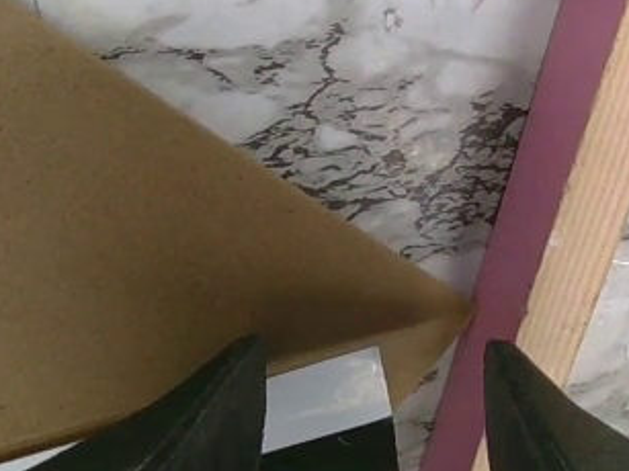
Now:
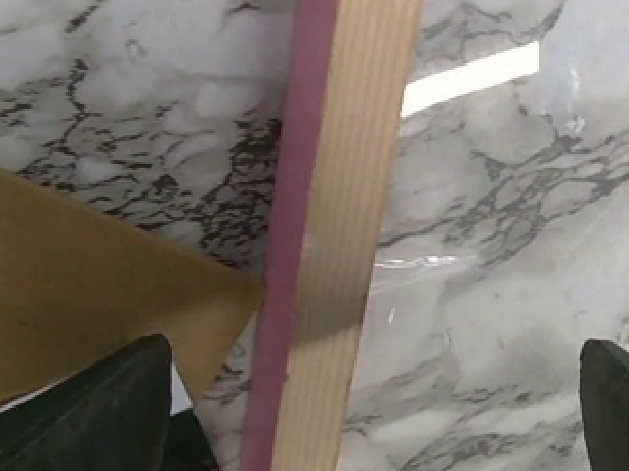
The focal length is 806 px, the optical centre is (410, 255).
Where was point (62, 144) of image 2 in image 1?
[306, 108]
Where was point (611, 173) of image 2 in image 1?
out of view
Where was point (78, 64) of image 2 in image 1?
[336, 28]
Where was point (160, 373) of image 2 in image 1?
on the gripper
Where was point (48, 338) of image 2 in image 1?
[262, 303]
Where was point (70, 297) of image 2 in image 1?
[290, 264]
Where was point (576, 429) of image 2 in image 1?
out of view
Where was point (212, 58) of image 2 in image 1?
[461, 35]
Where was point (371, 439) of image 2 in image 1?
hidden
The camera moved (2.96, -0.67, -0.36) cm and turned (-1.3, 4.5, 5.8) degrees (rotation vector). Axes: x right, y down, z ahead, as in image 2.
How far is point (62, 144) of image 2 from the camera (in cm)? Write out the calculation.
Match in image 1: (306, 108)
Lens distortion: small
With the camera's turn undone = (306, 108) rotated by (1.3, -4.5, -5.8) degrees = (225, 102)
Parallax in x = 225 − 62 = 163 px
Pixels from centre = 225 − 410 = -185 px
Depth = (focal length × move right − pixels from centre × move ahead) / parallax = (806 × 2.96 − (-185) × (-0.36)) / 163 = (2385.76 − 66.6) / 163 = 2319.16 / 163 = 14.2 cm
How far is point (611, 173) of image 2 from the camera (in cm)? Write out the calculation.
Match in image 1: out of view, so can't triangulate
Depth by eye ≈ 19.7 cm
